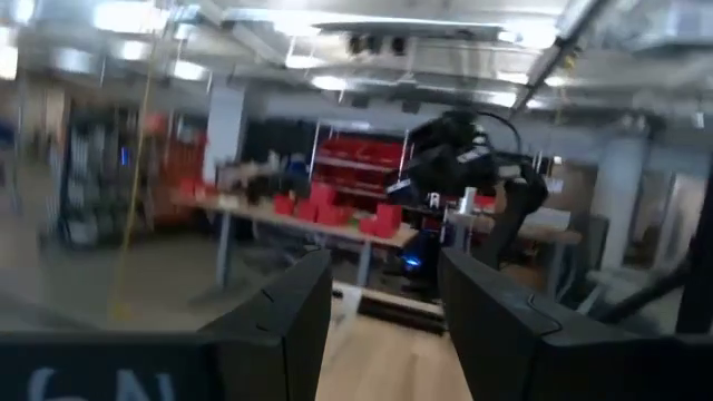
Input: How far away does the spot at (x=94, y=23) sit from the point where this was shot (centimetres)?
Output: About 373.5 centimetres
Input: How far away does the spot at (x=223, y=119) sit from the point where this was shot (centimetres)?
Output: About 466.6 centimetres
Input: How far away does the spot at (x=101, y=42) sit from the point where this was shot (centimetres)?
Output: About 379.1 centimetres
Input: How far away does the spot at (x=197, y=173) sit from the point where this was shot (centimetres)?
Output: About 460.5 centimetres
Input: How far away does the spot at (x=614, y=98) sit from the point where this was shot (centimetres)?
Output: About 377.2 centimetres
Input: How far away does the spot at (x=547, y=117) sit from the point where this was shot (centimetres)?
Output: About 424.0 centimetres
